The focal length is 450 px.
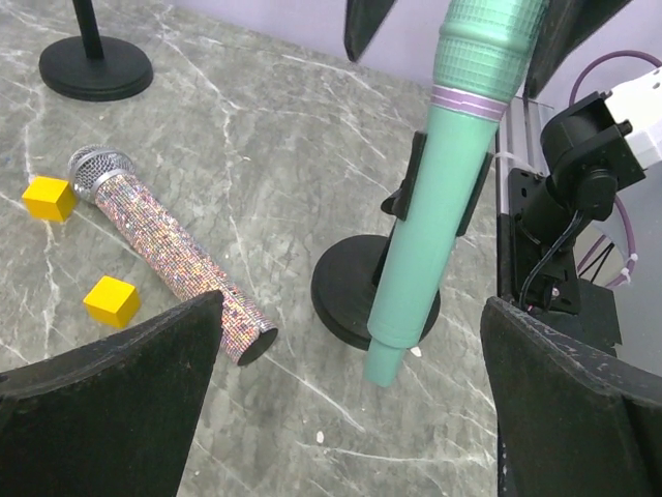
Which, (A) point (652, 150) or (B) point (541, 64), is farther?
(A) point (652, 150)

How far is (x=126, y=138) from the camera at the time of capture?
0.466 m

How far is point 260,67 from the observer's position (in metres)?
0.590

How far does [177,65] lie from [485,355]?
545 mm

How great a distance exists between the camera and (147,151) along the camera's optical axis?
0.460 meters

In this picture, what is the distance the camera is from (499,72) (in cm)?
18.8

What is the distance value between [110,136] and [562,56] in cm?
43.1

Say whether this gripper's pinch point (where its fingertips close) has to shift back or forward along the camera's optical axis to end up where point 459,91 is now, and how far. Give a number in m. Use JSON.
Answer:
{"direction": "forward", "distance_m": 0.046}

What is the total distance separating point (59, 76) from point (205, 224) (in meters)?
0.240

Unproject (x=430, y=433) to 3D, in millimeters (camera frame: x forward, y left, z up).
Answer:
(328, -75, -138)

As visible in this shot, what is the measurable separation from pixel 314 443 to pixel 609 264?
377mm

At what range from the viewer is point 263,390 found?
329 mm

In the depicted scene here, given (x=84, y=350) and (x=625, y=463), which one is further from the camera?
(x=84, y=350)

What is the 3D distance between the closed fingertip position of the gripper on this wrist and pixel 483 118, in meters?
0.112

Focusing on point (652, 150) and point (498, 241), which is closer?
point (652, 150)

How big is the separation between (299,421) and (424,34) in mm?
552

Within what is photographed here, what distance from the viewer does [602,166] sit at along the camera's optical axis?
364 mm

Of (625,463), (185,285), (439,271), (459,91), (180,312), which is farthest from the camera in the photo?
(185,285)

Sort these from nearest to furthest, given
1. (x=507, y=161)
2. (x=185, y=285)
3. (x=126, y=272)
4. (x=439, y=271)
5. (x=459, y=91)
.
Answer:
(x=459, y=91)
(x=439, y=271)
(x=185, y=285)
(x=126, y=272)
(x=507, y=161)

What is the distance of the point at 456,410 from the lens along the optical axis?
342 millimetres

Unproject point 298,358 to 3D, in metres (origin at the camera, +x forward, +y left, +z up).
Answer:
(0.349, 0.024, -0.085)

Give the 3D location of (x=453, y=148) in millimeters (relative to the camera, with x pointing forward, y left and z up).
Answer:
(205, -58, 47)

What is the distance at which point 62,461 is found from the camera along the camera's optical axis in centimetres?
7.6

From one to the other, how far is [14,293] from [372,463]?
0.289 metres

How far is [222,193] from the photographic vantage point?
1.450 ft

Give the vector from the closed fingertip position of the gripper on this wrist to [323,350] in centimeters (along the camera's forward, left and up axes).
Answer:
(20.7, 1.2, -6.2)

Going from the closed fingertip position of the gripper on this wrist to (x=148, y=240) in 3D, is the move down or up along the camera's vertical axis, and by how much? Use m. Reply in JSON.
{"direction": "up", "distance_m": 0.024}
